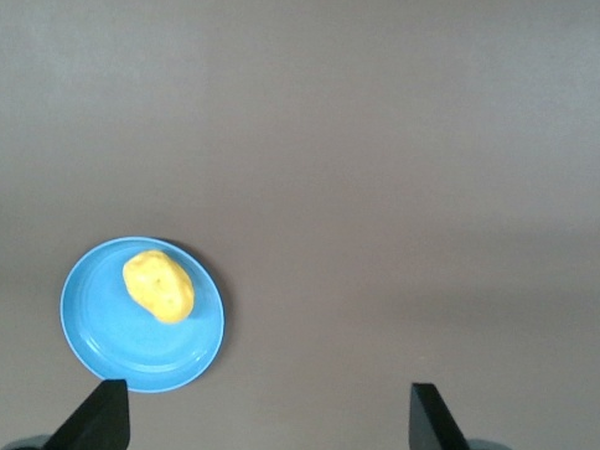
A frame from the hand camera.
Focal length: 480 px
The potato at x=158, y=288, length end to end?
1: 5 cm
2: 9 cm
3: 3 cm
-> 2
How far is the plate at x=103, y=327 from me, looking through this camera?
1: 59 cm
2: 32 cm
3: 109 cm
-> 1
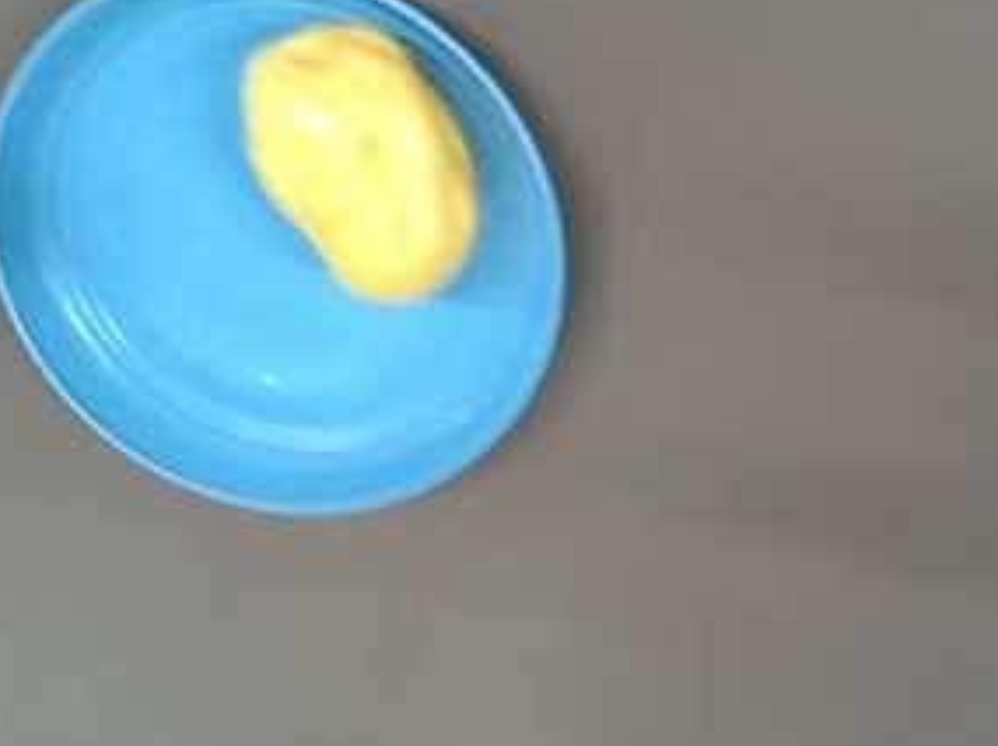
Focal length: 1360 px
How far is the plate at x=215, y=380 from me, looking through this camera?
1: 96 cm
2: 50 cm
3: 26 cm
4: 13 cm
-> 2
